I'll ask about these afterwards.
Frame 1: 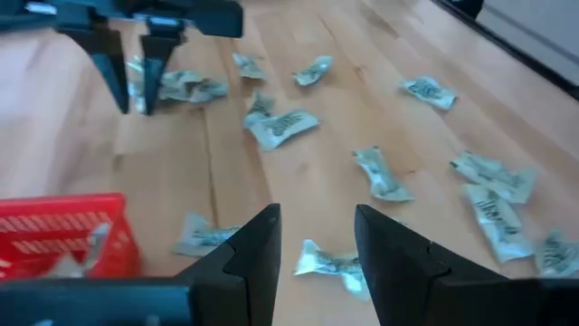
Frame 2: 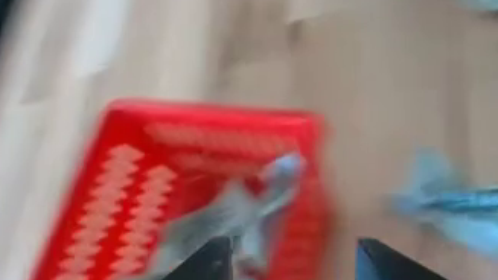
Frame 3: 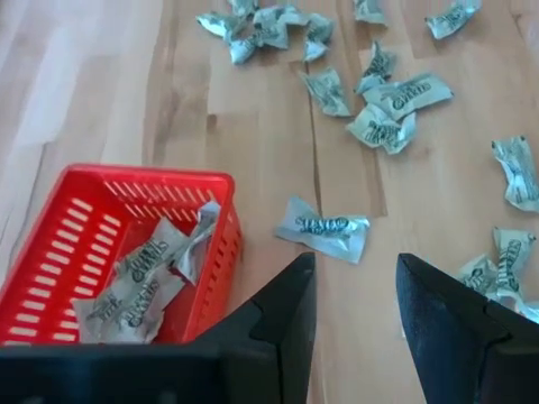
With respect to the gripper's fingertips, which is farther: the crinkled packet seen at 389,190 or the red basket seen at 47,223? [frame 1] The red basket
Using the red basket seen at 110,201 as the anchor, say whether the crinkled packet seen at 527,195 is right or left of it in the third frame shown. Right
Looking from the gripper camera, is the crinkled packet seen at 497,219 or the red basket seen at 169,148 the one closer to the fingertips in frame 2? The crinkled packet
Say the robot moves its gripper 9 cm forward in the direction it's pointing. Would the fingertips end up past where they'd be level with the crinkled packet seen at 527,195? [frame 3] No
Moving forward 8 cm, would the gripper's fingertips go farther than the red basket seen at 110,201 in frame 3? No
